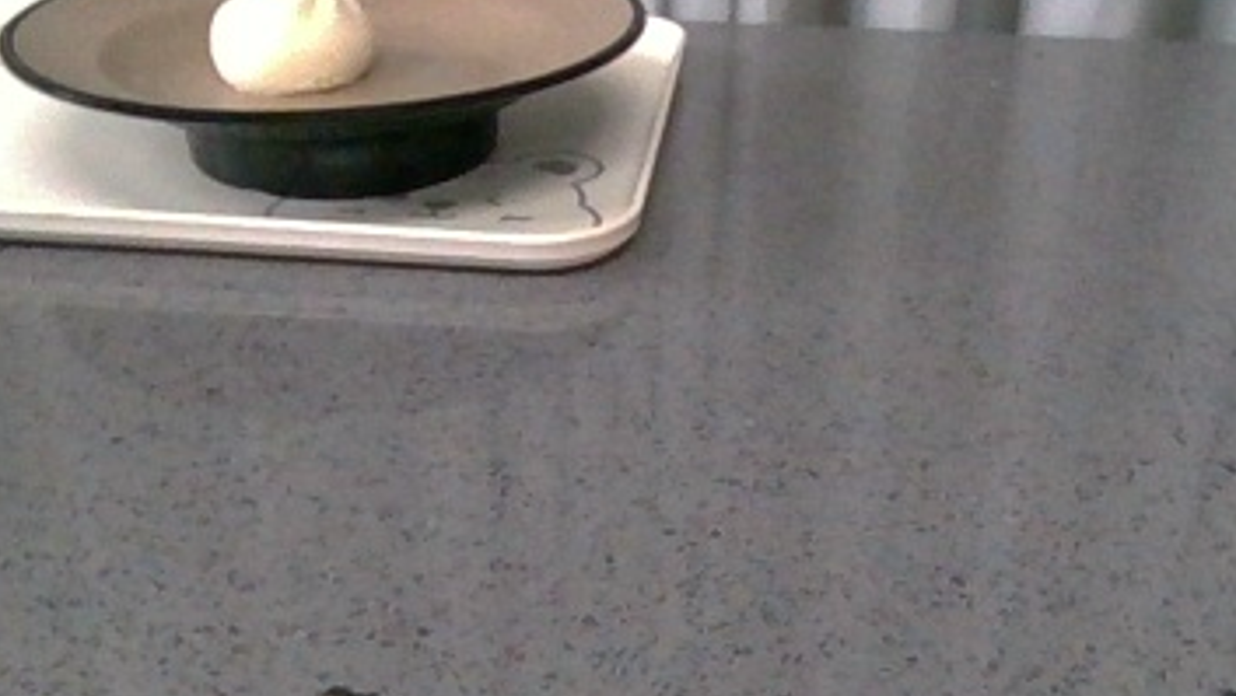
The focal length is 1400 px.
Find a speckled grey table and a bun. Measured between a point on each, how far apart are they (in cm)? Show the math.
Speckled grey table: at (936, 442), depth ≈ 35.8 cm
Bun: at (295, 29), depth ≈ 49.6 cm
Difference in the image plane ≈ 24.7 cm
Depth difference = 49.6 - 35.8 = 13.8 cm
Straight-line distance = √(difference in the image plane² + depth difference²) = √(24.7² + 13.8²) = 28.3 cm
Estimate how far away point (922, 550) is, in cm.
31.6
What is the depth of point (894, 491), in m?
0.338
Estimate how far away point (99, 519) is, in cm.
32.1
